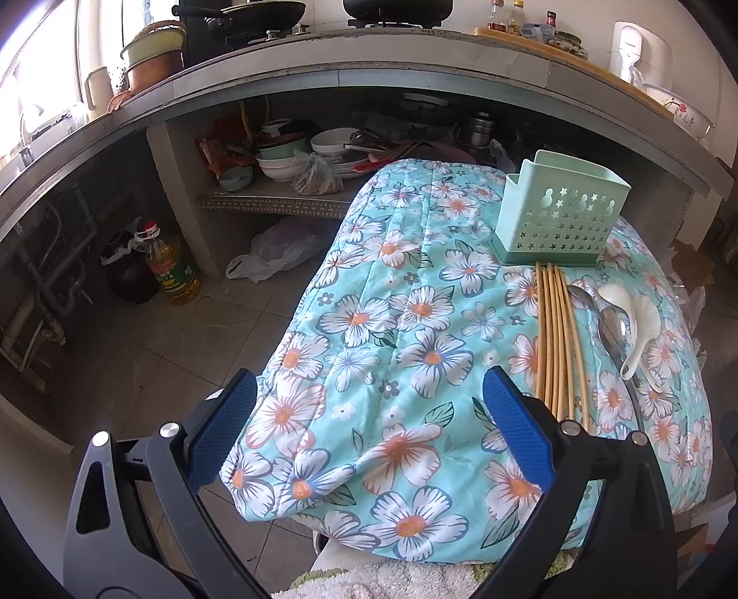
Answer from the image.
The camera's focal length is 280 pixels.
farther object (the surface at (287, 366) | the oil bottle @ (170, 262)): the oil bottle @ (170, 262)
the shelf @ (294, 193) → the mint-green perforated utensil holder @ (561, 216) length: 0.662 m
closer one (the mint-green perforated utensil holder @ (561, 216), the surface at (181, 348)): the mint-green perforated utensil holder @ (561, 216)
camera-to-shelf @ (294, 193) distance: 0.738 m
the surface at (321, 437) depth estimate: 0.193 m
